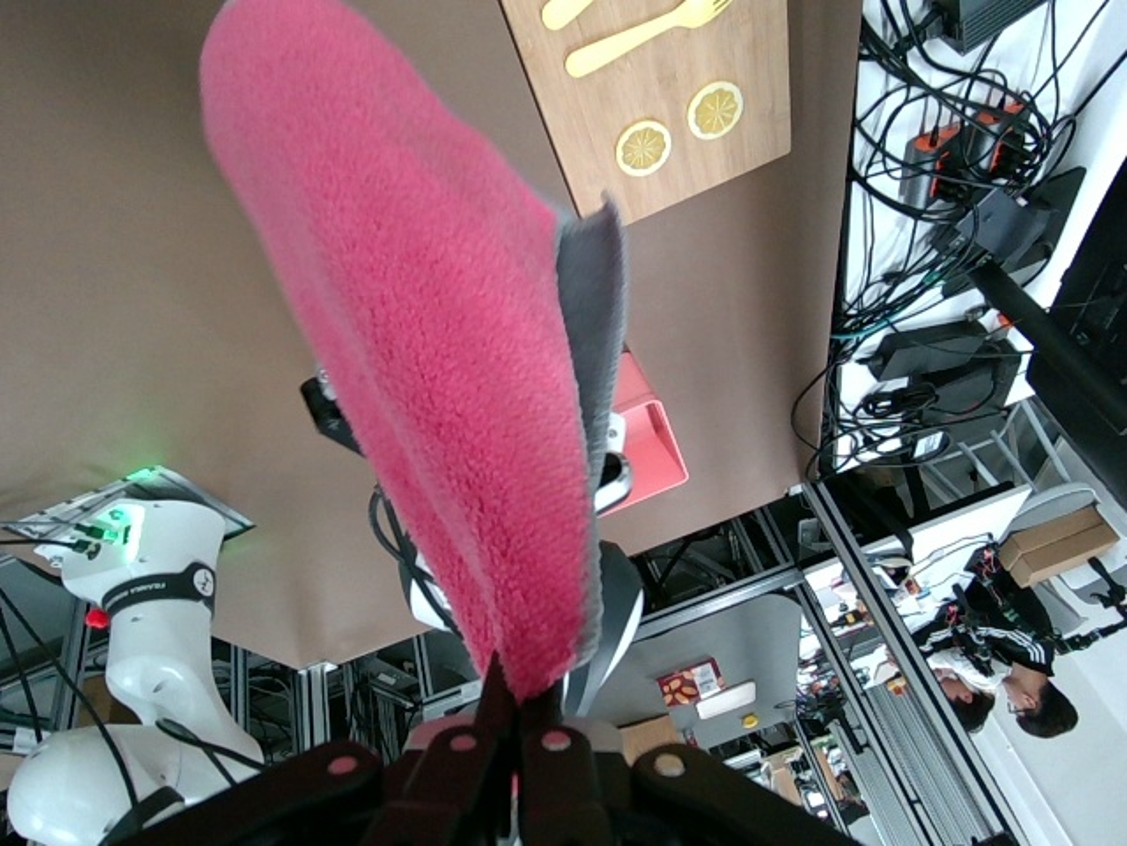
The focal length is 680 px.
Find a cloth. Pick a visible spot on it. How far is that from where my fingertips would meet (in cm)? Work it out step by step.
Where the fingertips would meet: at (526, 688), depth ≈ 16.4 cm
Cloth: at (442, 335), depth ≈ 14.9 cm
Forward = object depth - fingertip depth = 14.9 - 16.4 = -1.5 cm
Right of the fingertips ≈ -1.7 cm
Down from the fingertips ≈ -8.3 cm
Total distance = sqrt(forward^2 + right^2 + down^2) = sqrt((-1.5)^2 + (-1.7)^2 + (-8.3)^2) = 8.6 cm
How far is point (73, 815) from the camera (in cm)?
72.7
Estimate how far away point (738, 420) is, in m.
1.21
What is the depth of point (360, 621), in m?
1.43
